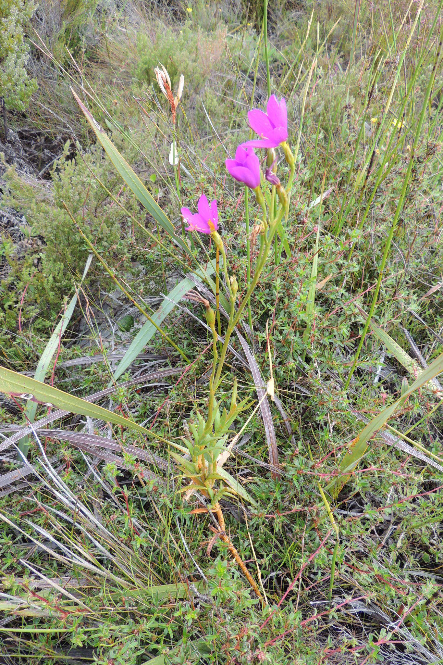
Question: Let me know the depth of the orange-brown stem at <236, 553>. Tell me briefly.
Answer: The camera is 314 millimeters from the orange-brown stem at <236, 553>.

Question: Give an estimate of the distance between the pink flower at <269, 124> and the green grass blade at <48, 357>. Tell me briefly.
Answer: Around 292 millimeters, point to point.

Question: The wilted flower head at <167, 89>: more than 500 millimeters from the lens or not?
Answer: No

